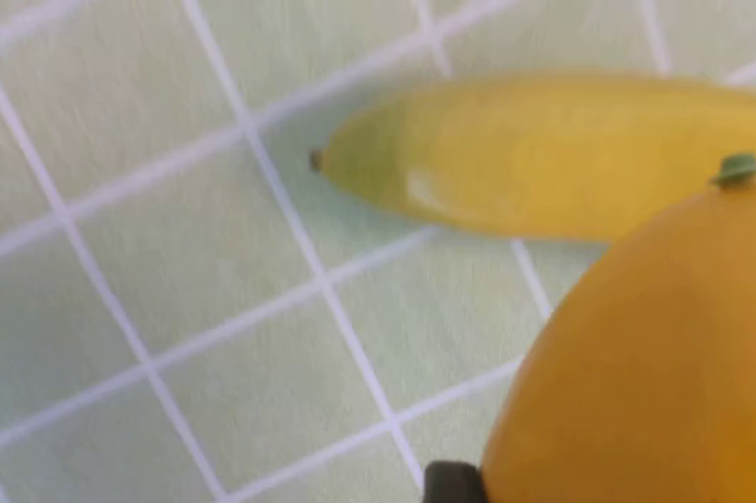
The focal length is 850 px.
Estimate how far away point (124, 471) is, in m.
0.226
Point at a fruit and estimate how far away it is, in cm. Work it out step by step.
Position in the image: (575, 155)
Edges: (578, 237), (585, 74)
Span in pixels = sqrt((585 - 578)^2 + (237 - 74)^2) = 163 px
Physical span: about 3.5 cm
Depth = focal length * physical span / span in pixels = 850 * 3.5 / 163 = 18.3 cm
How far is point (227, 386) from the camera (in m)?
0.224
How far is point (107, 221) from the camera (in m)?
0.215
